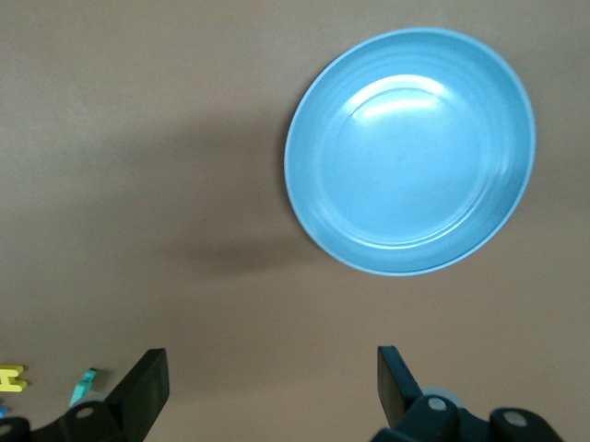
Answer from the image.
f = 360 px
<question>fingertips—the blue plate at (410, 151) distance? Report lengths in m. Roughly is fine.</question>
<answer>The blue plate at (410, 151) is 0.21 meters away.</answer>
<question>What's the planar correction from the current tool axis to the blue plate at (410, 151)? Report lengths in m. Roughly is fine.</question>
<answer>It's 0.11 meters to the right and 0.10 meters up.</answer>
